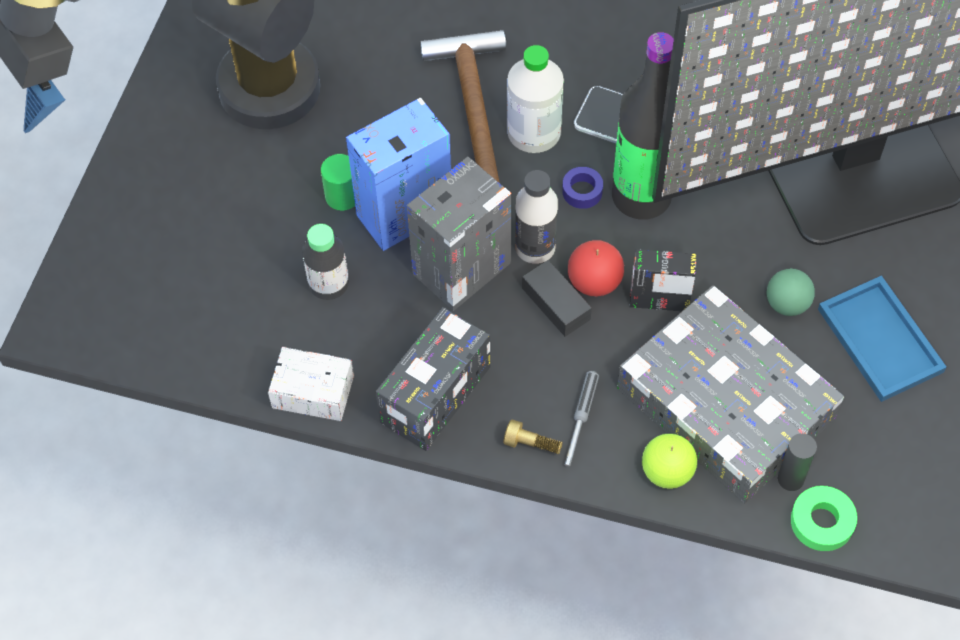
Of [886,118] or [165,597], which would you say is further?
[165,597]

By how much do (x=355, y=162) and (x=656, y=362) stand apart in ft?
1.394

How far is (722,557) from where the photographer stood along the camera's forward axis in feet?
8.760

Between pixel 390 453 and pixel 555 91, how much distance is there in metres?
0.491

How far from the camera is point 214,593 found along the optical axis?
265.1 cm

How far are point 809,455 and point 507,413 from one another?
1.168 feet

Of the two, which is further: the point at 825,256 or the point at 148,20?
the point at 148,20

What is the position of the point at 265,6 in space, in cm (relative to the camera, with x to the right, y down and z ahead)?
(-25.5, -37.3, 202.2)

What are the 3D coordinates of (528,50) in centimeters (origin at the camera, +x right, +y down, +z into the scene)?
(5.9, -32.7, 206.2)

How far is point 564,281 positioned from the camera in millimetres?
2047

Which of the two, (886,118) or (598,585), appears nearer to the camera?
(886,118)

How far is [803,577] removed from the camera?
2.652 meters

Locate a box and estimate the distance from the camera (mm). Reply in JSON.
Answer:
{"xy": [433, 378], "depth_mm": 1927}

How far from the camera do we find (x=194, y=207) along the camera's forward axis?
7.029ft

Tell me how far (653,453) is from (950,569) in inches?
13.91

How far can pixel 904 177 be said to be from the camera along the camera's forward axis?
7.021 feet

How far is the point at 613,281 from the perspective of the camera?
203.2 centimetres

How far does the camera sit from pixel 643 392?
1.955 meters
